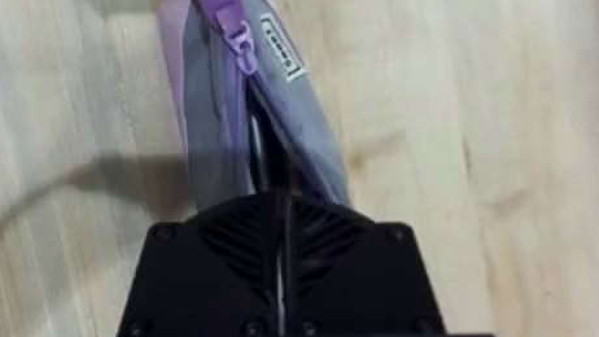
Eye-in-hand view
The 3D distance between the spot at column 521, row 213 and the spot at column 101, row 112 comes to 31 cm.
From the viewpoint of this photo, the spot at column 523, row 298 is 37 cm away.
The actual distance between the spot at column 208, row 143 and the spot at column 79, row 116 is close to 12 cm.
From the lens, the spot at column 5, row 4 is about 27 cm away.
The distance between the lens and the spot at column 101, row 112 is 29 cm.
In this image, the spot at column 516, row 79 is behind the spot at column 79, row 116 by roughly 8 cm.
